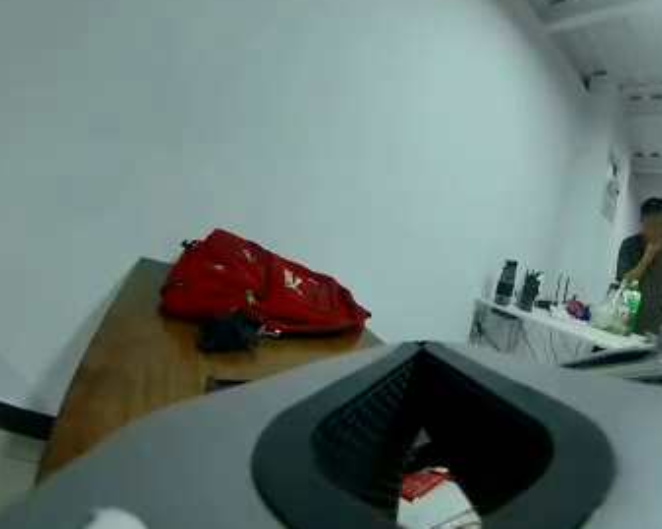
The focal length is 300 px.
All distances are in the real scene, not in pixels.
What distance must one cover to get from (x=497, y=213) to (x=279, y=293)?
1.31m

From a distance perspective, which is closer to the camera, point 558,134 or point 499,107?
point 499,107

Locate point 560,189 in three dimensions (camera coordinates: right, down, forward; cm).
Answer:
(169.3, -50.8, 172.4)

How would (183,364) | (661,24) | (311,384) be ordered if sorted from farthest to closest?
(661,24), (183,364), (311,384)

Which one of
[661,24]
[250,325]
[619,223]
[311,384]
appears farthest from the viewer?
[619,223]

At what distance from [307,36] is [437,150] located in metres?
0.71

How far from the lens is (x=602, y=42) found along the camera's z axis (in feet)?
4.05

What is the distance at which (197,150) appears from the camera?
82.2 cm

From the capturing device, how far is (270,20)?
0.77 m

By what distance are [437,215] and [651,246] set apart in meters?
1.23

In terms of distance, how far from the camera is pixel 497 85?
121.8 cm

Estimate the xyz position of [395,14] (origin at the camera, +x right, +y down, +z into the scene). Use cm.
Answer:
(21.1, -98.8, 90.3)

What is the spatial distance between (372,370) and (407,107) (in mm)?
1188

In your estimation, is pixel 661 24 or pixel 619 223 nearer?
pixel 661 24

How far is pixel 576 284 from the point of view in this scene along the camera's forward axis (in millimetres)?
1818

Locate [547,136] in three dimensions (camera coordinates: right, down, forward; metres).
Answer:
(1.433, -0.831, 1.514)

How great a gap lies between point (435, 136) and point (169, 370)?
120.7cm

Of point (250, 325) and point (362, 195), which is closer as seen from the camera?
point (250, 325)

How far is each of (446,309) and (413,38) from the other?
50.79 inches

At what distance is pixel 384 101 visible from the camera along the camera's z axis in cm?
100.0

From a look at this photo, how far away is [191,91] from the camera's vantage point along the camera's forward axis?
0.76m

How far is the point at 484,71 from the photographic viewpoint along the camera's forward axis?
1.15m

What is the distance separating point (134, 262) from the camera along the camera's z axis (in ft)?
2.75
